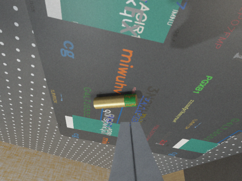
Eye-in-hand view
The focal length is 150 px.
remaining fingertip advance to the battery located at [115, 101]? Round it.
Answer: Approximately 9 cm.
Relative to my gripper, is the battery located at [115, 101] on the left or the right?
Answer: The answer is left.
